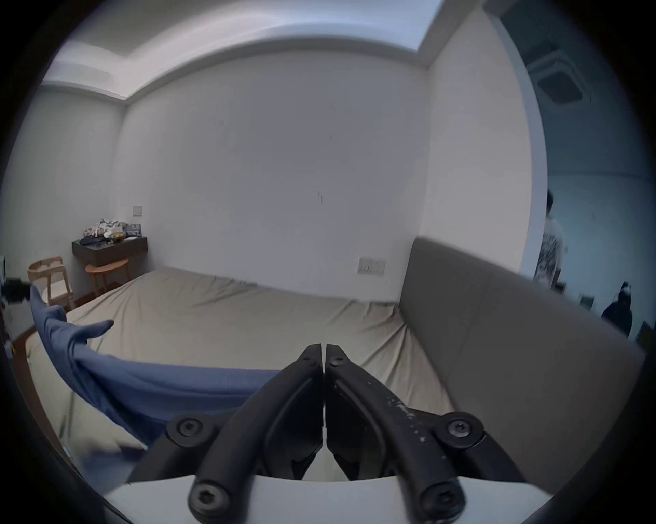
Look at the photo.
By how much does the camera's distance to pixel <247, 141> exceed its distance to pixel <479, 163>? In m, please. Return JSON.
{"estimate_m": 0.500}
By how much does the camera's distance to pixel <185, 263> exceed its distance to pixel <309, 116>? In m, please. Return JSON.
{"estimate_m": 0.292}
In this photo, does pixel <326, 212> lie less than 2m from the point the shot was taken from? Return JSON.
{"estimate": true}
